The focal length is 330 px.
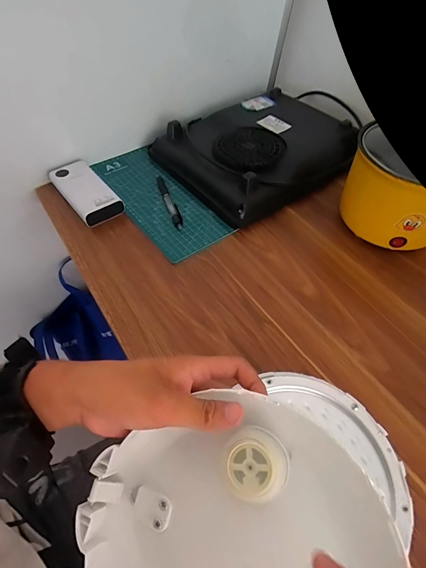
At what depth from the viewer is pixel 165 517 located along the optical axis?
240 millimetres

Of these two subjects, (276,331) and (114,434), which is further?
(276,331)

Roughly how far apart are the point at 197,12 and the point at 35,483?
72.3cm

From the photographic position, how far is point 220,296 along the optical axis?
43.9 cm

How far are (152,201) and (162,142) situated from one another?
140mm

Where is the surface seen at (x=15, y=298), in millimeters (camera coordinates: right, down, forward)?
(-444, 32, 737)

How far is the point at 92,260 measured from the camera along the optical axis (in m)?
0.48

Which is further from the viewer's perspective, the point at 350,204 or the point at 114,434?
the point at 350,204

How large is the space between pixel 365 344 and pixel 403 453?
11.9 centimetres

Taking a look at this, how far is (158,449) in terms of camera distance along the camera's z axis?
0.851ft

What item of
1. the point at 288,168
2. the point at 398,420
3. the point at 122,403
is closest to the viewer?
the point at 122,403

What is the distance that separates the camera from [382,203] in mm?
460

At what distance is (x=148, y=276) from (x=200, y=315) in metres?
0.10

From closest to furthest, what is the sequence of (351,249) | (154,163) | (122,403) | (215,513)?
1. (122,403)
2. (215,513)
3. (351,249)
4. (154,163)

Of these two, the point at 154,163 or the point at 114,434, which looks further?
the point at 154,163

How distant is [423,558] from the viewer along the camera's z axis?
0.28 m

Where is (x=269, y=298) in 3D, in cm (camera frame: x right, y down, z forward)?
(7.6, 1.9, 44.1)

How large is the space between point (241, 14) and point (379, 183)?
1.341 feet

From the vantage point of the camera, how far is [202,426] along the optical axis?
22.4cm

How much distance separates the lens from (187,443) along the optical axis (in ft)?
0.84

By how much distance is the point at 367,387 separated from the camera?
1.212ft

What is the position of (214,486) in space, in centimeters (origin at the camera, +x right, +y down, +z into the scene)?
(0.1, 15.6, 25.4)

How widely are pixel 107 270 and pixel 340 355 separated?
1.081 ft
